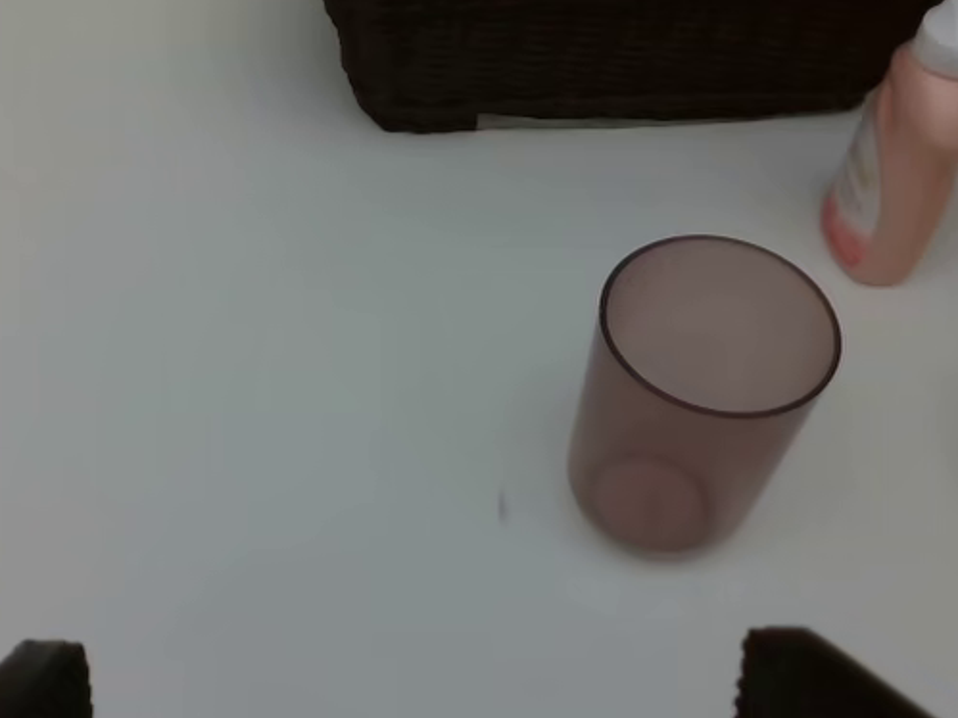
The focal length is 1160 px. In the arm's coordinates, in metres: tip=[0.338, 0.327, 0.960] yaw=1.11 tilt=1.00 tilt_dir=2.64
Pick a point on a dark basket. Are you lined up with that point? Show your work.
Dark basket: at (467, 22)
Going straight down, the gripper lands: below the picture
Offset right in the picture ≈ 0.046 m
Offset up in the picture ≈ 0.341 m
Picture right, in the arm's axes = (cos(yaw), sin(yaw)) = (cos(1.11), sin(1.11)) = (0.445, 0.896)
Picture up, in the arm's axes = (-sin(yaw), cos(yaw)) = (-0.896, 0.445)
Move = offset right × picture right + offset up × picture up = 0.046 × (0.445, 0.896) + 0.341 × (-0.896, 0.445) = (-0.285, 0.193) m
Goal = tip + move = (0.338, 0.327) + (-0.285, 0.193) = (0.053, 0.520) m
Distance to move = √((-0.285)² + 0.193²) = 0.344 m
Lined up (within 0.02 m)? 0.344 ≥ 0.02, so no
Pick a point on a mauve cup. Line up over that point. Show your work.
Mauve cup: at (713, 358)
Going straight down, the gripper lands: below the picture
Offset right in the picture ≈ 0.116 m
Offset up in the picture ≈ 0.175 m
Picture right, in the arm's axes = (cos(yaw), sin(yaw)) = (cos(1.11), sin(1.11)) = (0.445, 0.896)
Picture up, in the arm's axes = (-sin(yaw), cos(yaw)) = (-0.896, 0.445)
Move = offset right × picture right + offset up × picture up = 0.116 × (0.445, 0.896) + 0.175 × (-0.896, 0.445) = (-0.105, 0.182) m
Goal = tip + move = (0.338, 0.327) + (-0.105, 0.182) = (0.233, 0.509) m
Distance to move = √((-0.105)² + 0.182²) = 0.210 m
Lined up before moving (within 0.02 m)? 0.210 ≥ 0.02, so no
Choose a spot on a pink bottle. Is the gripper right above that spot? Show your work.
Pink bottle: at (922, 121)
Going straight down, the gripper lands: below the picture
Offset right in the picture ≈ 0.202 m
Offset up in the picture ≈ 0.269 m
Picture right, in the arm's axes = (cos(yaw), sin(yaw)) = (cos(1.11), sin(1.11)) = (0.445, 0.896)
Picture up, in the arm's axes = (-sin(yaw), cos(yaw)) = (-0.896, 0.445)
Move = offset right × picture right + offset up × picture up = 0.202 × (0.445, 0.896) + 0.269 × (-0.896, 0.445) = (-0.151, 0.301) m
Goal = tip + move = (0.338, 0.327) + (-0.151, 0.301) = (0.187, 0.628) m
Distance to move = √((-0.151)² + 0.301²) = 0.337 m
Lined up (within 0.02 m)? 0.337 ≥ 0.02, so no
